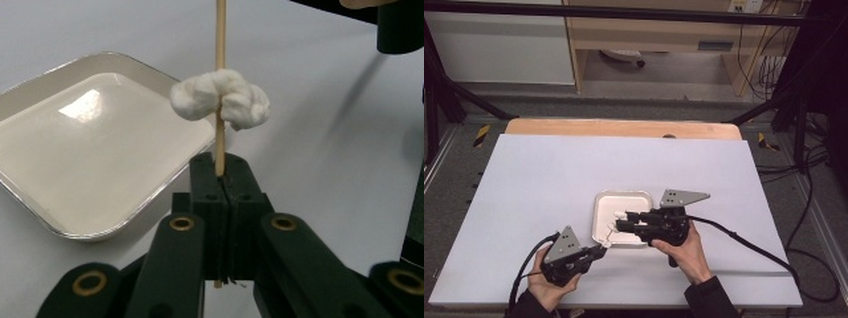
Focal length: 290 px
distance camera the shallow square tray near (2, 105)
The photo places the shallow square tray near (2, 105) at a depth of 20.6 centimetres.
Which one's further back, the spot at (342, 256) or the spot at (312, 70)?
For the spot at (342, 256) versus the spot at (312, 70), the deeper object is the spot at (312, 70).
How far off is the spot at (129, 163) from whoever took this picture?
The spot at (129, 163) appears at a camera distance of 19.9 centimetres.
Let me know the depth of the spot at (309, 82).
The z-distance from the camera to the spot at (309, 82) is 30.6 centimetres.
